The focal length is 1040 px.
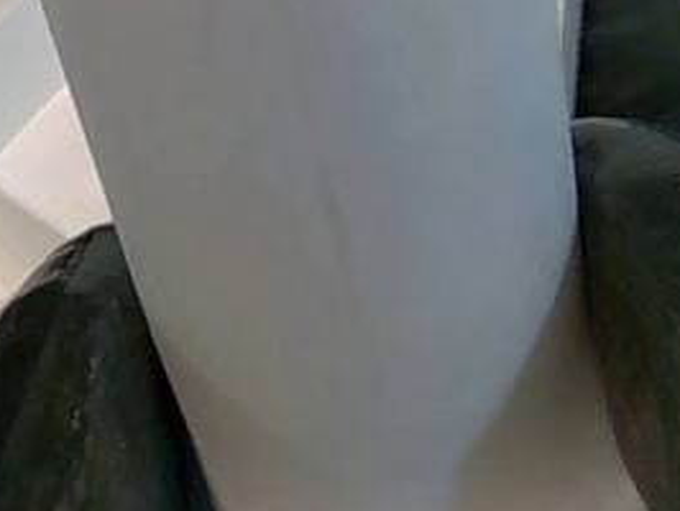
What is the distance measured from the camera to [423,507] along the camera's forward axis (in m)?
0.080

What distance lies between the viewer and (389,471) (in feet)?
0.258

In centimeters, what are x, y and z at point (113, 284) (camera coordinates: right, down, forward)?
(-1.7, 0.2, 7.8)

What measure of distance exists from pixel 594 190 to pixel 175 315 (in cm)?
3.4

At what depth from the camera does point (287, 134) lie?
0.064m

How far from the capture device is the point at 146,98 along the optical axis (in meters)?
0.065

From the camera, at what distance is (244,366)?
75 mm

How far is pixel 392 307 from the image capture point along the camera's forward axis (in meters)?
0.071

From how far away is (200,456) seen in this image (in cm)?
8.3

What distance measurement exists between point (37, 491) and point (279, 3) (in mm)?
33

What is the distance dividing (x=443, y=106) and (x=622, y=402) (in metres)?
0.029

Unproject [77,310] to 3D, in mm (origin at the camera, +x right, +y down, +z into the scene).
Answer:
(-19, 4, 75)

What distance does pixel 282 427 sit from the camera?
77mm

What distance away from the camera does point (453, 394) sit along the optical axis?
0.076 meters

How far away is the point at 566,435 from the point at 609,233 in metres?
0.016

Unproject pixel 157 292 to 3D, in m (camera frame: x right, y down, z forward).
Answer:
(-0.013, 0.003, 0.075)
